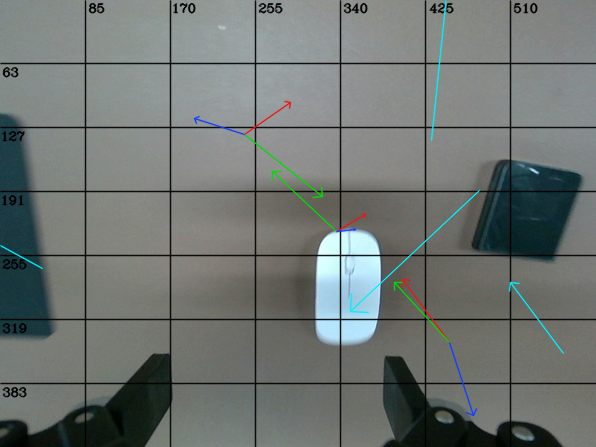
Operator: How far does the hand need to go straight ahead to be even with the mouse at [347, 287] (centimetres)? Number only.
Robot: 16.6
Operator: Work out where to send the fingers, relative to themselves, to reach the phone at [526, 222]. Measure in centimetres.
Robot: 21.4 right; 5.3 up; 16.4 forward
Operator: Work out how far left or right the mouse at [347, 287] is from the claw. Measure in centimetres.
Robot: 5.3 right
